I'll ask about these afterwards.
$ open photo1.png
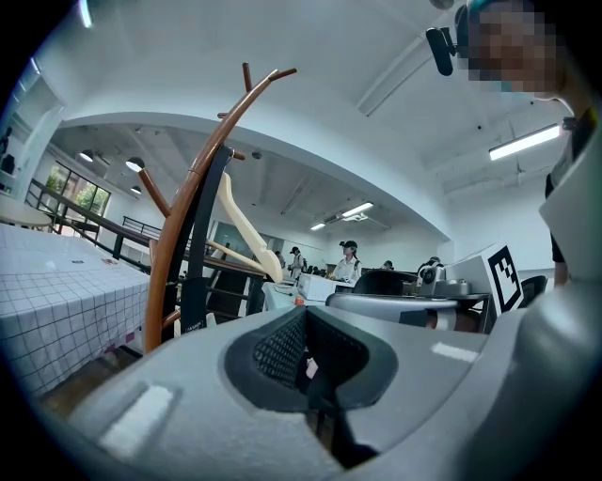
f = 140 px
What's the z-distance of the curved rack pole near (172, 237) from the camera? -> 0.19 metres
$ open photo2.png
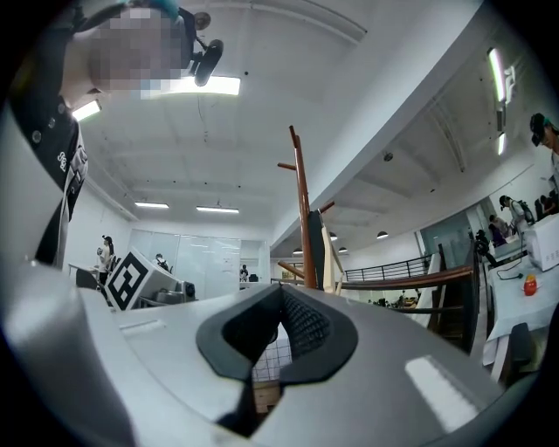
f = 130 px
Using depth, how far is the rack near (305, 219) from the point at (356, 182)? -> 3.91 metres
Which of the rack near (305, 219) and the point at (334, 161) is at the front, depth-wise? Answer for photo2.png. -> the rack near (305, 219)
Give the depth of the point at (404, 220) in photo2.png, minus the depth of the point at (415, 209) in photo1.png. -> 2.50 metres
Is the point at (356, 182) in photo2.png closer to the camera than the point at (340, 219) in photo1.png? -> yes
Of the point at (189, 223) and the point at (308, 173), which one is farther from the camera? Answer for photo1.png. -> the point at (308, 173)
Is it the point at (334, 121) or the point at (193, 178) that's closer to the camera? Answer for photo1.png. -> the point at (193, 178)
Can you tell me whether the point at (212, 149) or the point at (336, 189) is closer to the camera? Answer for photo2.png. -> the point at (336, 189)
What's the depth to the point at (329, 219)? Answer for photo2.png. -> 5.37 metres
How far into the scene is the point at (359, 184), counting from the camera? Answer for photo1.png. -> 1.51 metres
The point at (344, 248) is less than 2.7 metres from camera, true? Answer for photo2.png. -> no
